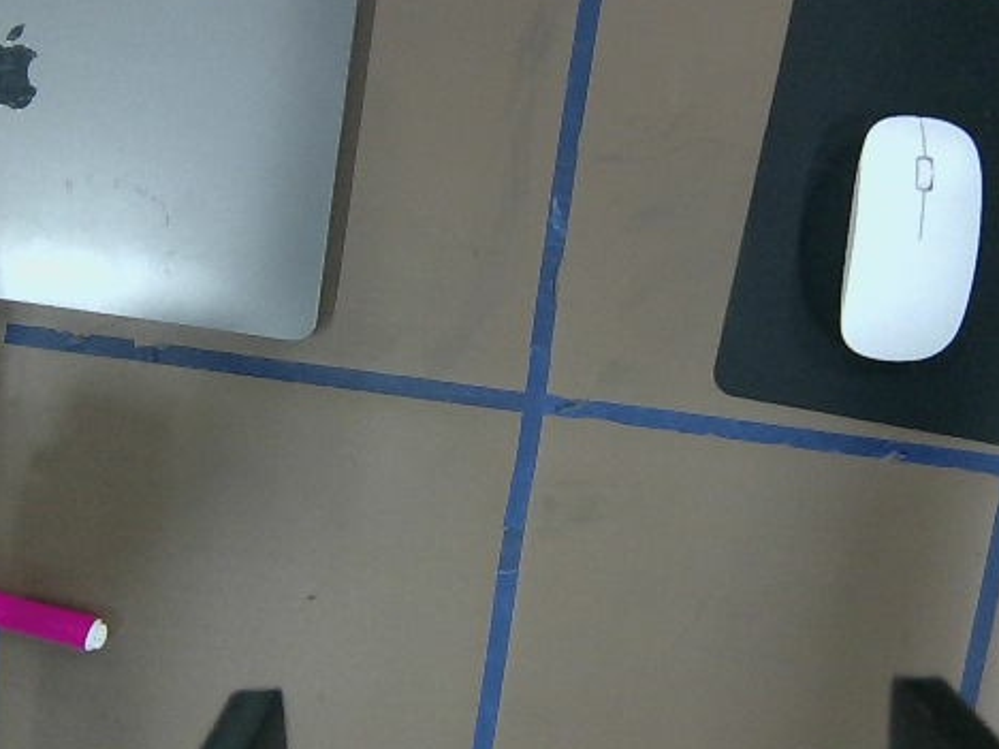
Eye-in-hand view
**How wide must the gripper open to fit around the white mouse? Report lengths in centimeters. Round it. Leave out the unit.**
6

**Estimate the actual length of the white mouse. Report lengths in centimeters. Round it. Leave out the unit.**
11

